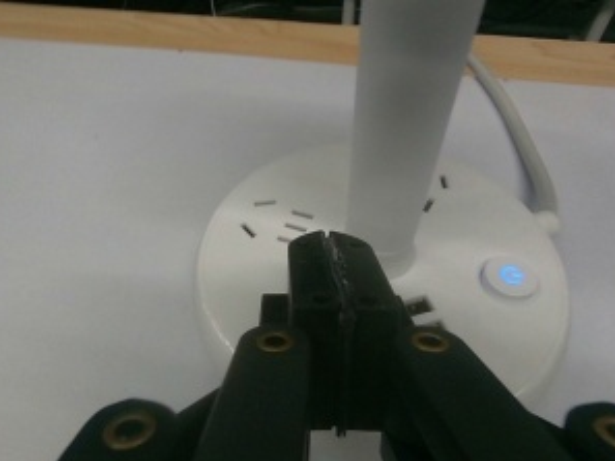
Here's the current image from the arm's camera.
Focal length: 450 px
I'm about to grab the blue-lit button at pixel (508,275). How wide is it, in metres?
Somewhere near 0.016 m.

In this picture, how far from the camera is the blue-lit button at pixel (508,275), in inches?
Depth: 5.3 in.

